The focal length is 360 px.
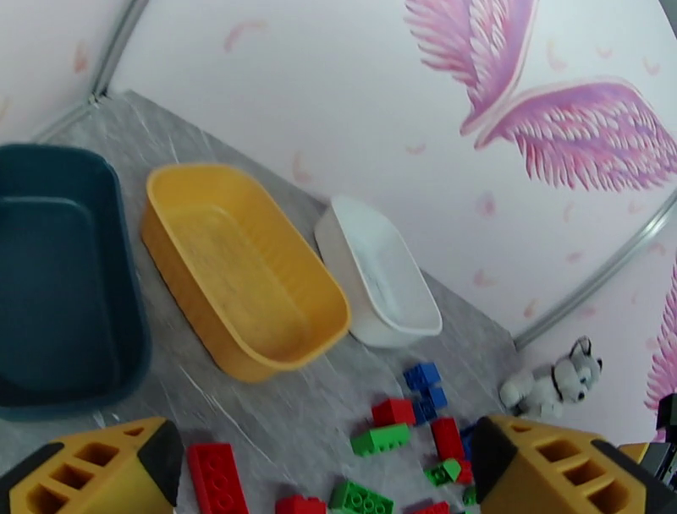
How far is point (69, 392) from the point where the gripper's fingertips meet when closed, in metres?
0.229

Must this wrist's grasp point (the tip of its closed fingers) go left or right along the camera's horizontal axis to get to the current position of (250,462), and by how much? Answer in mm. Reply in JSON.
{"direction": "left", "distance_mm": 70}

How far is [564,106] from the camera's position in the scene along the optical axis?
1.648 feet

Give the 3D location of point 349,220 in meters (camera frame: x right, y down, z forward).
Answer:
(0.034, -0.076, 0.599)

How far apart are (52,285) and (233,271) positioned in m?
0.209

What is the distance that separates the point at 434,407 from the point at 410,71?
504 mm

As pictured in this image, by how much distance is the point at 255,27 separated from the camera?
44.1cm

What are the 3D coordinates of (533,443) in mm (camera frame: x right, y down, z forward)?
(50, 44, 67)

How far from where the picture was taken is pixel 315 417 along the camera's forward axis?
0.342 meters

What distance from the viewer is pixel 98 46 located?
0.383 metres

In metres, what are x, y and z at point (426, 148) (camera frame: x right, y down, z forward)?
(0.170, -0.203, 0.579)

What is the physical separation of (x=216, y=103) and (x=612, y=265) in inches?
40.10

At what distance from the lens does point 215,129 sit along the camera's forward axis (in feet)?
1.812

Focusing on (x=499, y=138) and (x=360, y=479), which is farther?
(x=499, y=138)

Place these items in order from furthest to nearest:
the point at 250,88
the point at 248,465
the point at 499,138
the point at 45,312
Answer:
the point at 499,138 → the point at 250,88 → the point at 248,465 → the point at 45,312

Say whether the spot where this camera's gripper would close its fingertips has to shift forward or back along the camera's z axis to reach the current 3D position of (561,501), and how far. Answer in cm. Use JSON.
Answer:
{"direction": "back", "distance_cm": 4.6}

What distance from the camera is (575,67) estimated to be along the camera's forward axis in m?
0.446

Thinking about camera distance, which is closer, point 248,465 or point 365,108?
point 248,465

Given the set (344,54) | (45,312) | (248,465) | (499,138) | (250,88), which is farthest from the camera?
(499,138)

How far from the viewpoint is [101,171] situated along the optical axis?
0.911 feet

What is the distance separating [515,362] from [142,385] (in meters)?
0.877

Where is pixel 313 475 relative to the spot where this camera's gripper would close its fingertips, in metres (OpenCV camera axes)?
(-0.017, 0.151, 0.203)

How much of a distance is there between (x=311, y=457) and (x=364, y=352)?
0.178m

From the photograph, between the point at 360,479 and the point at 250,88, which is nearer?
the point at 360,479

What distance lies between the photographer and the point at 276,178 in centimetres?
59.9

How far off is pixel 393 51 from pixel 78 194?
479 millimetres

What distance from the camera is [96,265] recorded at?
0.904 feet
